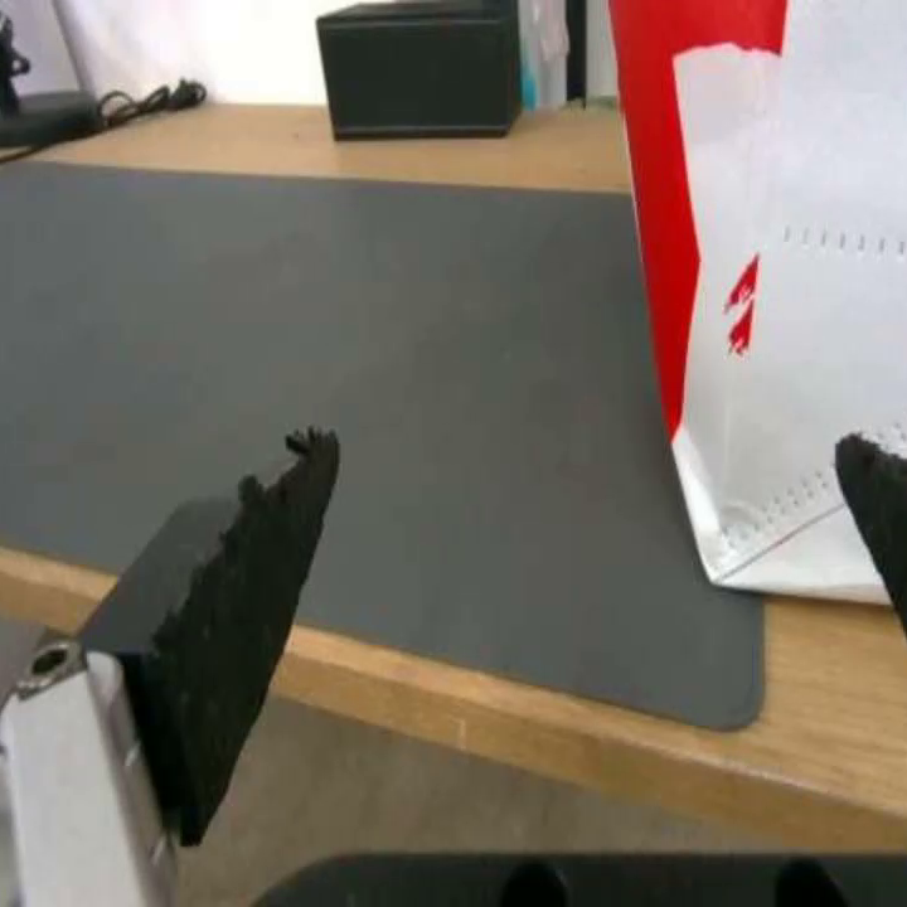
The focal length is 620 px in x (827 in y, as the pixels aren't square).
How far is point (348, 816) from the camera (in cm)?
100.1
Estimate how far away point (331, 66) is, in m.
0.67
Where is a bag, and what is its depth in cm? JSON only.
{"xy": [891, 190], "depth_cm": 16.3}
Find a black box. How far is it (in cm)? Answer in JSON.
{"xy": [421, 67], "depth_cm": 65.9}
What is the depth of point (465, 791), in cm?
101.8
